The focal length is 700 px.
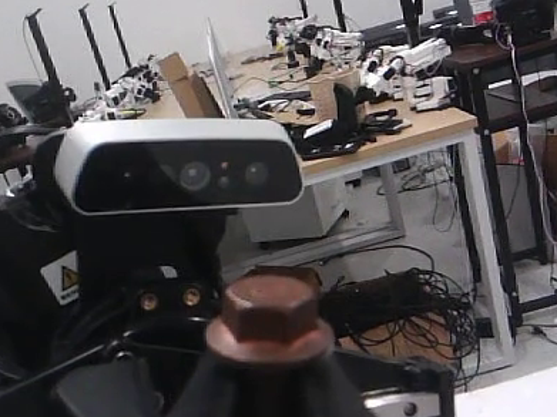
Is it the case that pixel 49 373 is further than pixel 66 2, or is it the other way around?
pixel 66 2

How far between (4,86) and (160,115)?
206.1 centimetres

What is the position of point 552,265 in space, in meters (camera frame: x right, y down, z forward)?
(0.946, 0.197, 2.439)

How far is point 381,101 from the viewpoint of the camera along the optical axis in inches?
82.59

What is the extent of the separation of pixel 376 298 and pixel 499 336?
371 mm

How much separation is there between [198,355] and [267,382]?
105 millimetres

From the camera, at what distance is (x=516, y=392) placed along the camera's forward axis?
745 mm

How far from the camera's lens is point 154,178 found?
207mm

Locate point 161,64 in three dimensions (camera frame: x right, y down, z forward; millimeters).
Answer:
(-361, -444, 2151)

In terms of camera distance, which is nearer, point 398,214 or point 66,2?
point 398,214

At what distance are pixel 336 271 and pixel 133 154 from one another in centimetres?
273.5

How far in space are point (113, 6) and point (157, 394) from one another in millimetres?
4544

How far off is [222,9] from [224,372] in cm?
457.2

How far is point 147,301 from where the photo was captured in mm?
211

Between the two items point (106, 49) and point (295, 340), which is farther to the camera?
point (106, 49)

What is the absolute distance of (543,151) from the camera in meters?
2.533

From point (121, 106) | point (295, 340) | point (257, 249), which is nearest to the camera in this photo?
point (295, 340)

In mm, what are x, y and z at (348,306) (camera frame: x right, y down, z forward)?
(217, 306, 2169)

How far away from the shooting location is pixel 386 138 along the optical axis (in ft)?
5.970

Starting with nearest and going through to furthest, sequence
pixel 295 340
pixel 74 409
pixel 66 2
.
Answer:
pixel 295 340 < pixel 74 409 < pixel 66 2

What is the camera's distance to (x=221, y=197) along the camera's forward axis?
21.7cm

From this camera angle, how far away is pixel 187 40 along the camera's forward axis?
14.869 feet

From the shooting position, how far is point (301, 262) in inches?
121.62
